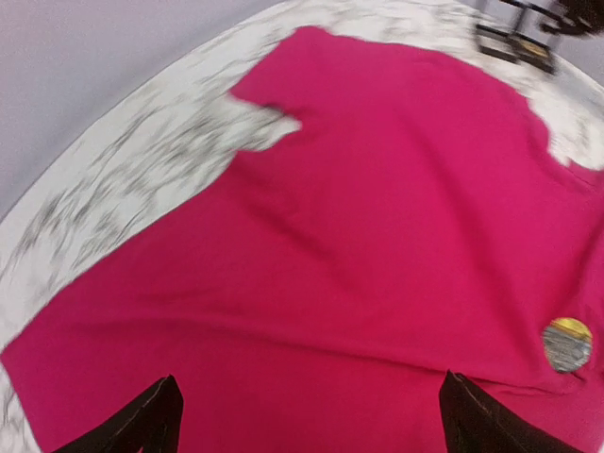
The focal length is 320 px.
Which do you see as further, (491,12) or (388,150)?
(491,12)

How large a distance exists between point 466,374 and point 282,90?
0.314 m

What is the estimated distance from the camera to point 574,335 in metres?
0.171

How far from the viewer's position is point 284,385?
0.198m

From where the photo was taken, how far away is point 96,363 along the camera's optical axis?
0.205 m

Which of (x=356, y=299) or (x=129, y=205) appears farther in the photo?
(x=129, y=205)

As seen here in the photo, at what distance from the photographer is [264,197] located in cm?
25.7

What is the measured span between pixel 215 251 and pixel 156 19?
33.7 cm

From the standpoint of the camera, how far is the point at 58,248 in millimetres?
256

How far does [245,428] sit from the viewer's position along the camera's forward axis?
18.6 centimetres

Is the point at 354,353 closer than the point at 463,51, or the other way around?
the point at 354,353

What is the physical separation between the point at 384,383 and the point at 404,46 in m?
0.378

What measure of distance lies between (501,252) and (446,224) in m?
0.053

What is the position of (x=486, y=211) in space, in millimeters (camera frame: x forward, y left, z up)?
(243, -153, 18)

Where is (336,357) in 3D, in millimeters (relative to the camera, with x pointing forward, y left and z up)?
(204, -19, -84)

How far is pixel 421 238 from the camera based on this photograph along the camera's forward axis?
0.781 ft

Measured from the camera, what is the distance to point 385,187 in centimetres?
26.0

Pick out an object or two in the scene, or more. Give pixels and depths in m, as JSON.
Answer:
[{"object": "black boxes", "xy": [514, 42], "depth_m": 0.363}, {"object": "small round brooch", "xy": [567, 344], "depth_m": 0.172}, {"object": "crimson-pink T-shirt", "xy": [377, 208], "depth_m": 0.252}]
